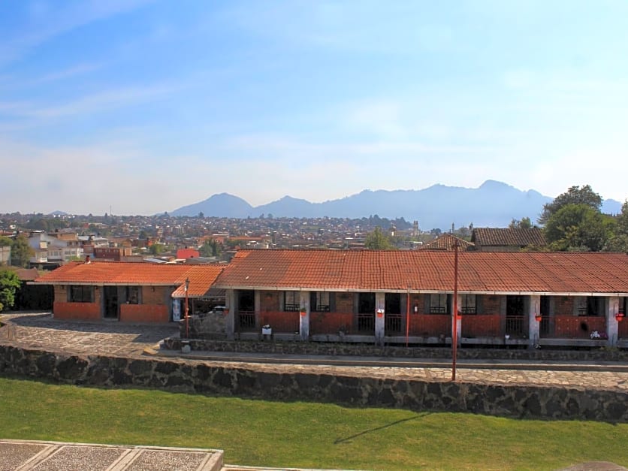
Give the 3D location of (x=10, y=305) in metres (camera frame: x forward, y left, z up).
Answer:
(31.73, 18.17, -4.20)

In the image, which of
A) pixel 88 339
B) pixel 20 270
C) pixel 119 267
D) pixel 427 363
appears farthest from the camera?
pixel 20 270

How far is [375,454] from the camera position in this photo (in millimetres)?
11858

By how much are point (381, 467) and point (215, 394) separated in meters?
6.22

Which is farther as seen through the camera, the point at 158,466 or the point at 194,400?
the point at 194,400

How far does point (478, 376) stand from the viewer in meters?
17.7

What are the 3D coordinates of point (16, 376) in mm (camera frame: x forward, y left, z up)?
(17555, 9853, -4688)

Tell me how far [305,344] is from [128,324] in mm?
10870

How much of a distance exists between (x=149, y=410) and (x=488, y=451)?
882cm

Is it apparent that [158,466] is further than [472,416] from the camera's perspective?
No

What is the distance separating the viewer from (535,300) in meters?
20.9

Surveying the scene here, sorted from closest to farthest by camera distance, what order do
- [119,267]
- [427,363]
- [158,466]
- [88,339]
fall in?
[158,466]
[427,363]
[88,339]
[119,267]

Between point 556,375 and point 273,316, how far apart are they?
11.0m

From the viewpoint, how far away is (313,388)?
15187 millimetres

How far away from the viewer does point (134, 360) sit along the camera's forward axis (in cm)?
1648

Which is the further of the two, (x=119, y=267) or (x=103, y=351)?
(x=119, y=267)

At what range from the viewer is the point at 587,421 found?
1374cm

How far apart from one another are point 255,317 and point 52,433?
10683mm

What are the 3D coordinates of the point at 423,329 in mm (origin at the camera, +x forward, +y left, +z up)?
(21708, -4502, -3873)

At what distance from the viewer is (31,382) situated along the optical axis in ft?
55.3

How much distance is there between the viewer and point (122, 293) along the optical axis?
27556 mm

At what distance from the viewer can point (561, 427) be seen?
13.4m

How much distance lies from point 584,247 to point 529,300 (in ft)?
83.6
